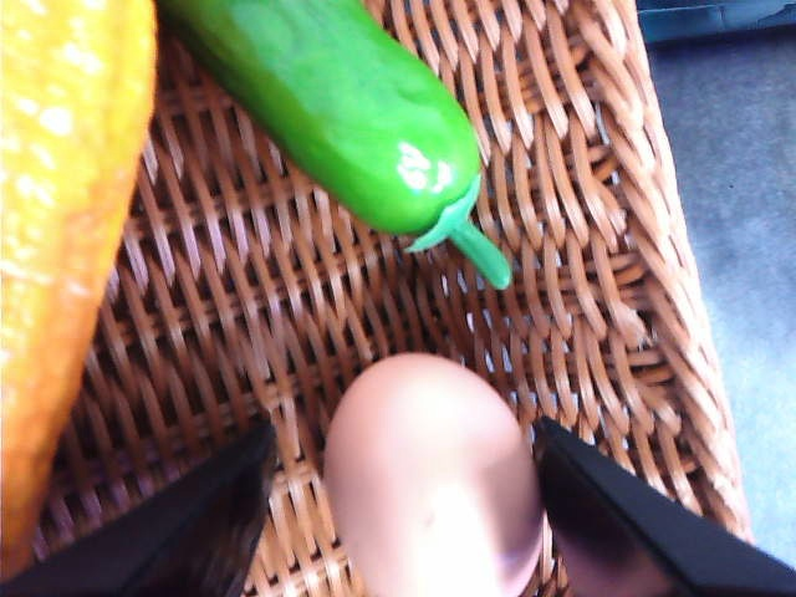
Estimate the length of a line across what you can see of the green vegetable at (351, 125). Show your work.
Real size ≈ 3.1 cm
Endpoints: (306, 171), (419, 58)
Size in the image = √((419 - 306)² + (171 - 58)²) = 160 px
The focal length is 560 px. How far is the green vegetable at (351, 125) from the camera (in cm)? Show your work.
Distance from the camera = focal length · real size / size in the image = 560 · 3.1 / 160 = 10.8 cm
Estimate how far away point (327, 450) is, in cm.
11.5
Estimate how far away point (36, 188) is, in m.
0.075
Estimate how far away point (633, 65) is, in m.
0.109
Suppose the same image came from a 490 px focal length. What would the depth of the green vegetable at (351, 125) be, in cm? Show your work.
Distance from the camera = focal length · real size / size in the image = 490 · 3.1 / 160 = 9.5 cm
